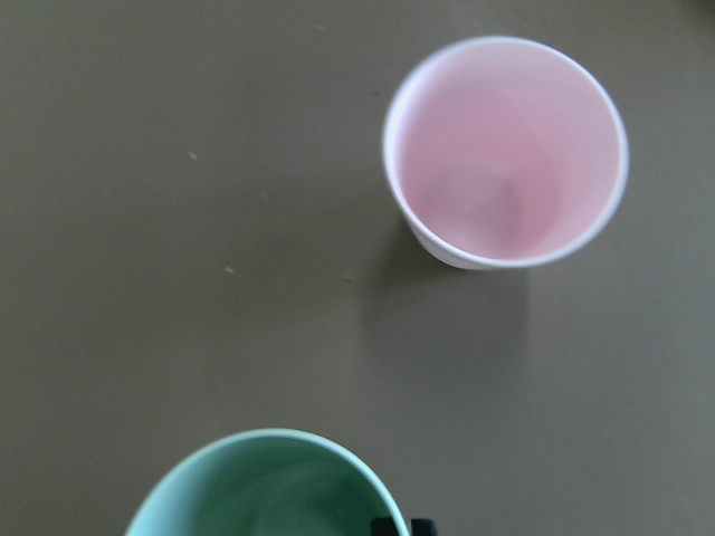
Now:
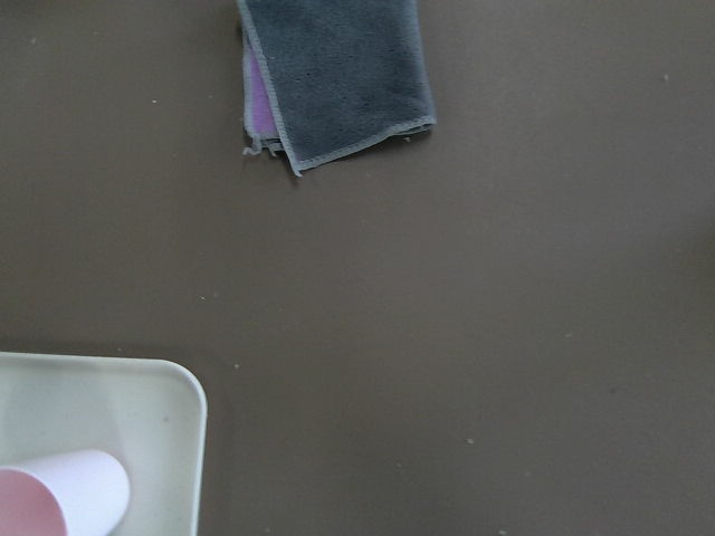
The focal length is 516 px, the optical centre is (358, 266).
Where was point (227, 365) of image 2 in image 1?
out of view
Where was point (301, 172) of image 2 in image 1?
out of view
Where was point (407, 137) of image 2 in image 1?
out of view
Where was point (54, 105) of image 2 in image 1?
out of view
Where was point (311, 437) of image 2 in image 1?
out of view
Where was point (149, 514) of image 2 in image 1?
out of view
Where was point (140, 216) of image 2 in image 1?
out of view
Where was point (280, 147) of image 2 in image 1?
out of view
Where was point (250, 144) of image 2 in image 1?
out of view
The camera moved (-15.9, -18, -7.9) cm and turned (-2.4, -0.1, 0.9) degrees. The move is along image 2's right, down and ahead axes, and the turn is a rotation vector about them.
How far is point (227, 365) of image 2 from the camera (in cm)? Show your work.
Match in image 1: out of view, so can't triangulate
Depth: about 35.4 cm
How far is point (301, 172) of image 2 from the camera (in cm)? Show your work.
Match in image 1: out of view, so can't triangulate
Depth: about 36.5 cm
